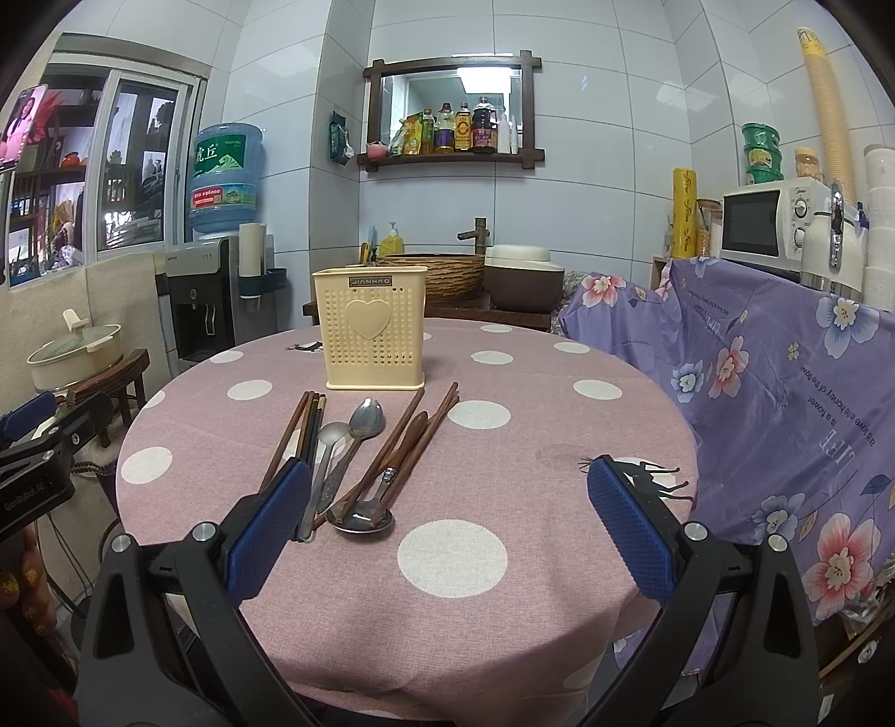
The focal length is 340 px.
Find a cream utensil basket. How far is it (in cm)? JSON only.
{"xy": [371, 308], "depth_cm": 41.1}
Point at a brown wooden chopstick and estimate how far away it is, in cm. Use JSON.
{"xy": [302, 402], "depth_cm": 39.4}
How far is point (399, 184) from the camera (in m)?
1.33
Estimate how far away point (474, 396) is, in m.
0.44
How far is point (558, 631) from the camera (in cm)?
14.0
